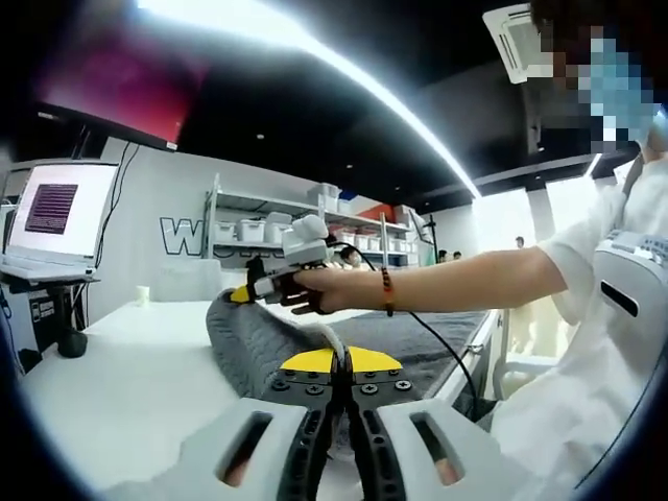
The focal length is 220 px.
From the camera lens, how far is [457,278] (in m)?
0.226

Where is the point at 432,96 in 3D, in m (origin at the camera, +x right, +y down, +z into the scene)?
(1.151, -1.862, 2.016)

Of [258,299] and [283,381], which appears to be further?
[258,299]

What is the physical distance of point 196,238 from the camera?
7.791 ft

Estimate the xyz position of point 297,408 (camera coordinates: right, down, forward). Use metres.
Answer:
(-0.013, 0.051, 0.057)

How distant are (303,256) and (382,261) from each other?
3.916m

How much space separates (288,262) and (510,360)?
1.719ft

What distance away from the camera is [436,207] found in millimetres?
5279

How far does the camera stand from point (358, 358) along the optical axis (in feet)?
0.314

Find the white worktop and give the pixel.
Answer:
[125, 381]

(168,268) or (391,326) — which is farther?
(168,268)

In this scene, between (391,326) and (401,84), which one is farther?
(401,84)

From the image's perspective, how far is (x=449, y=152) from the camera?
2851mm

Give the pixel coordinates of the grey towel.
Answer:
(251, 339)

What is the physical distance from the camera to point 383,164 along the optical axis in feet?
11.723

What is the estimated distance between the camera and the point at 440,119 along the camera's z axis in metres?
2.418

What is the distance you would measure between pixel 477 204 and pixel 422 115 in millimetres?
3511

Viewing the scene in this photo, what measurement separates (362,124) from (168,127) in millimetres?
2695

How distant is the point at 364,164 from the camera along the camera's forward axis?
3.530 metres
